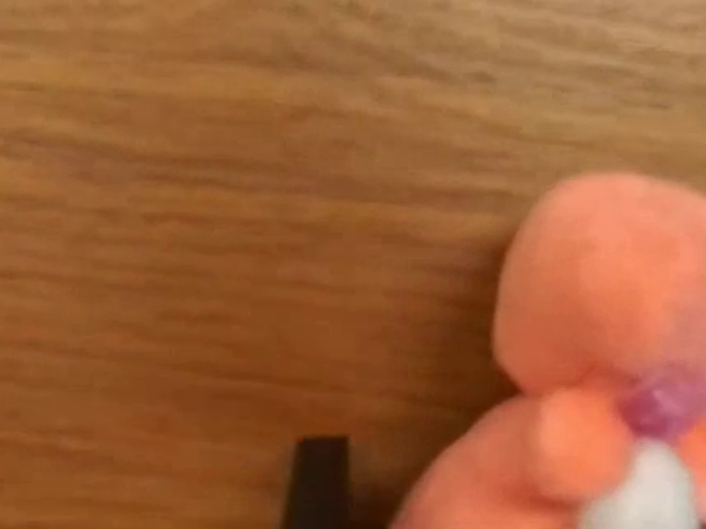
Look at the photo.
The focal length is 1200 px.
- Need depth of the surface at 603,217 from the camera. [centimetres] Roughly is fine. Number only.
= 15
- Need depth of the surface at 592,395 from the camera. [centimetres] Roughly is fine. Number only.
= 14
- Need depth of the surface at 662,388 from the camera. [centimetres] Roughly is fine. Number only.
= 14
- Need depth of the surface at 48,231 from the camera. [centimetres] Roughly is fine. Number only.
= 17
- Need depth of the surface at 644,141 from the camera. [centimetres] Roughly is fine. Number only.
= 17
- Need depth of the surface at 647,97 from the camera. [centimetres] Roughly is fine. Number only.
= 17
